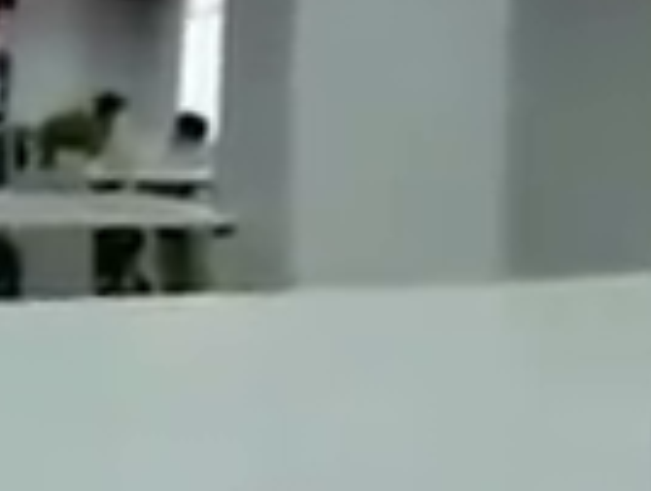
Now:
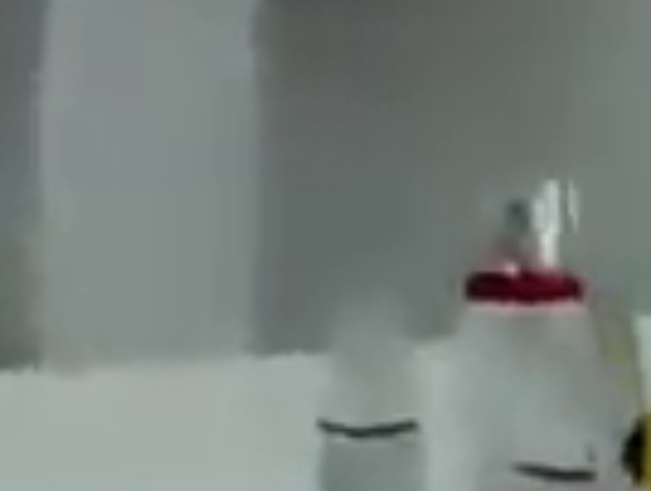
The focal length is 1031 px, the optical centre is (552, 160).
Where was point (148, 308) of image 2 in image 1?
[401, 229]
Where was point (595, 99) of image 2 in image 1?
out of view
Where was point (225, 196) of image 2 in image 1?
[479, 123]
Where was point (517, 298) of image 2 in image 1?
out of view
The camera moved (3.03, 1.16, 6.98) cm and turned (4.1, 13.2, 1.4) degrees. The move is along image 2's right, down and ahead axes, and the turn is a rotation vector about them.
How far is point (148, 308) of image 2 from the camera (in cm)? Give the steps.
In image 1: (401, 229)
Lens distortion: too large to triangulate
Depth by eye ≈ 261.4 cm
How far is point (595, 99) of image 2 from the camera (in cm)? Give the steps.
In image 1: out of view, so can't triangulate
Depth by eye ≈ 292.0 cm
